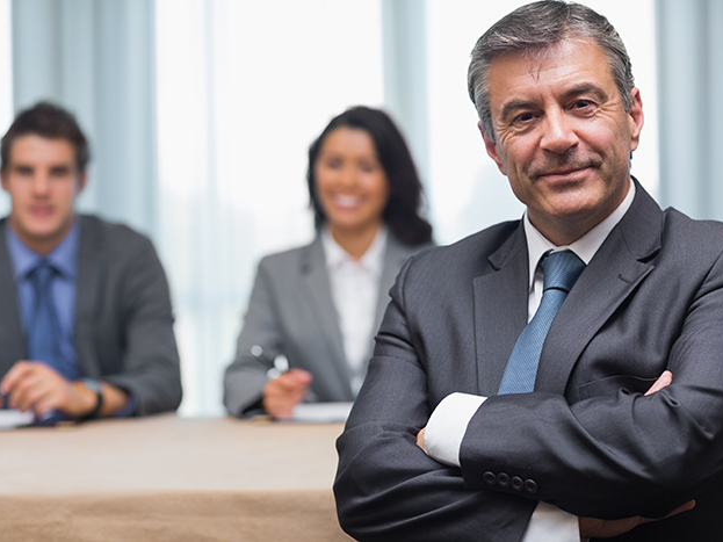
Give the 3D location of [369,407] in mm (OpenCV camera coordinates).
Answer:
(13, 218, 1289)

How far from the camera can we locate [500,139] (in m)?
1.28

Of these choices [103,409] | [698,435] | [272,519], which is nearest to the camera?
[698,435]

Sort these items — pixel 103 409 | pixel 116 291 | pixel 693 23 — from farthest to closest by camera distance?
pixel 693 23, pixel 116 291, pixel 103 409

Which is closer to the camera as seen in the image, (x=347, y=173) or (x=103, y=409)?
(x=103, y=409)

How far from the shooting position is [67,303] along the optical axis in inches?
103

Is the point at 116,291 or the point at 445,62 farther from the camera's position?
the point at 445,62

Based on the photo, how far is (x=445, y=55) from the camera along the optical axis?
4.21 meters

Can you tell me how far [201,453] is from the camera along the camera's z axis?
1599mm

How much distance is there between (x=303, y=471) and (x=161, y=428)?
0.72 m

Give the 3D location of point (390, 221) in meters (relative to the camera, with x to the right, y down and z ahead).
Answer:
(0.10, -0.17, 2.75)

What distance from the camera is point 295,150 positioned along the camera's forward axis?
4.24 metres

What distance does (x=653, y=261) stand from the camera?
1.23 meters

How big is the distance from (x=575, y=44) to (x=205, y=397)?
11.6 feet

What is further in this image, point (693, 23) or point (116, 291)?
point (693, 23)

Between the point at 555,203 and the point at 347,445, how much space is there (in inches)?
18.9

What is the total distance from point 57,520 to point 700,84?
3847 mm

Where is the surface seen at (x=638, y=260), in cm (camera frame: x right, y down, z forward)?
(42, -2, 123)

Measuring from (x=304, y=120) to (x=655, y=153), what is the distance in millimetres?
1819

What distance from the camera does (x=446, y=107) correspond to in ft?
13.8

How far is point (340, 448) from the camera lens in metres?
1.24

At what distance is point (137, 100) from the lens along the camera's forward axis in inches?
167

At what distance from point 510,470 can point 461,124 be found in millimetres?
3311
